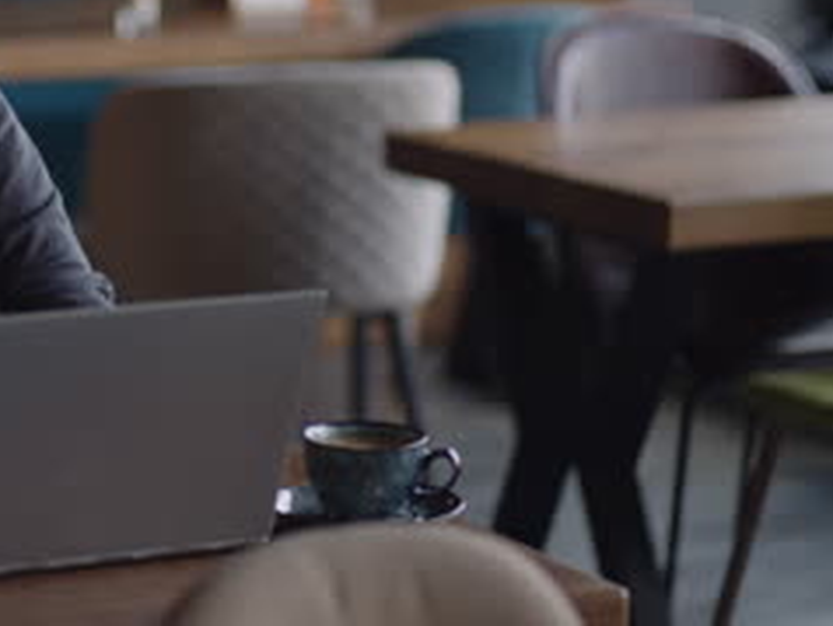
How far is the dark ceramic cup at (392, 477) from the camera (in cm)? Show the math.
Edge pixels: (306, 471), (462, 471)
Physical size: about 12.0 cm
Size in pixels = 462 - 306 = 156 px
Focal length: about 2920 px
Depth = focal length * physical size / size in pixels = 2920 * 12.0 / 156 = 224.6 cm
